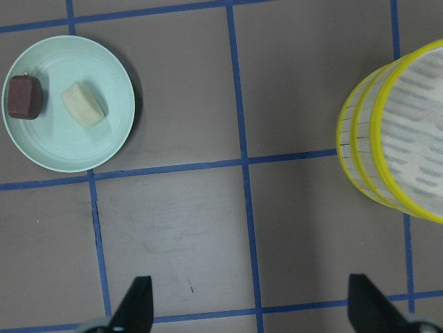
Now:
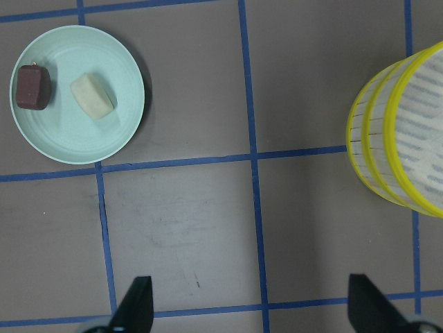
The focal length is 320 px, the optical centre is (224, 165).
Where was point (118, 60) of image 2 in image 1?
[109, 69]
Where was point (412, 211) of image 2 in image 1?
[403, 214]
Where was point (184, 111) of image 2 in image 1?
[175, 117]
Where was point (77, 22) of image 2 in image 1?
[68, 32]
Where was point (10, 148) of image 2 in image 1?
[3, 158]
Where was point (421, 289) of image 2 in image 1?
[415, 291]
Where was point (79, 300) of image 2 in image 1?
[74, 308]
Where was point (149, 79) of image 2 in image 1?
[139, 87]
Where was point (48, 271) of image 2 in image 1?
[42, 279]
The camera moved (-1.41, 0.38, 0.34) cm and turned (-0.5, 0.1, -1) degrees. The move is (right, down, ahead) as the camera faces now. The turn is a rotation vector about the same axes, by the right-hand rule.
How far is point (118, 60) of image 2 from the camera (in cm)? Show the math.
Match in image 1: (109, 69)
Lens distortion: small
Corrected for the turn = (109, 69) rotated by (0.5, -0.1, 1) degrees = (110, 64)
Parallax in x = 110 - 118 = -8 px, too small to triangulate
Estimated depth ≈ 47.8 cm
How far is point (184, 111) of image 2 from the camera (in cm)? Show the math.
Match in image 1: (175, 117)
Lens distortion: small
Corrected for the turn = (175, 117) rotated by (0.5, -0.1, 1) degrees = (175, 113)
Parallax in x = 175 - 184 = -9 px, too small to triangulate
Estimated depth ≈ 48.7 cm
